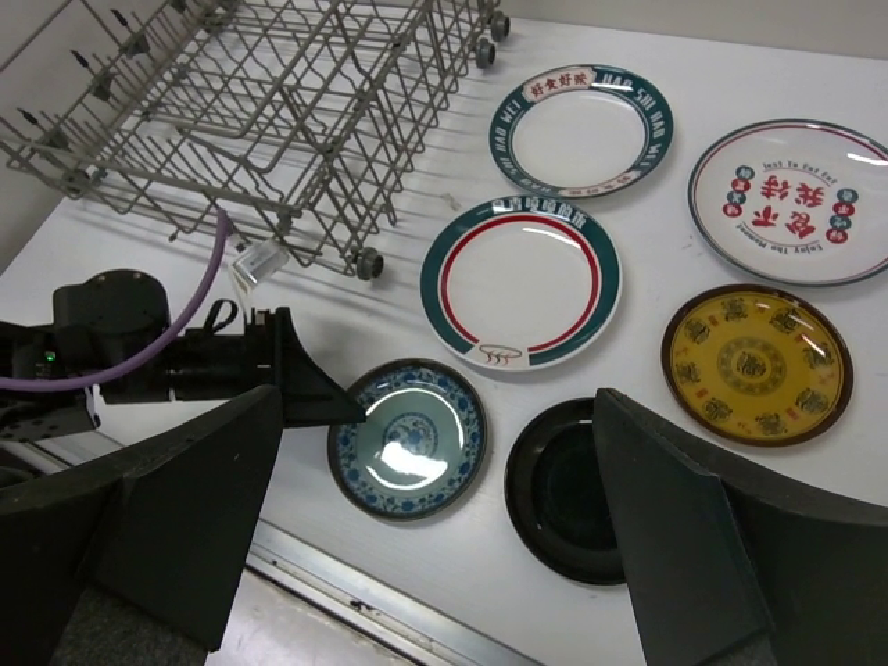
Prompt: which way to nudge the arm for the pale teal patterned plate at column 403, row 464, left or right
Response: That's left.

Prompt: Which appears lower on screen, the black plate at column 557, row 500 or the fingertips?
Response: In the image, the black plate at column 557, row 500 appears lower than the fingertips.

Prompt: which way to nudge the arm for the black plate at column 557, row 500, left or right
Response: That's right.

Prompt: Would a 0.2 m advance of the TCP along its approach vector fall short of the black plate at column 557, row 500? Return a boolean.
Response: false

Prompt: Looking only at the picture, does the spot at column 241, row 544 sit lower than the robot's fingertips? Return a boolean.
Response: True.

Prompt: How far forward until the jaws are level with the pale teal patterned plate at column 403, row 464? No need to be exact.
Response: Looks like 0.15 m.

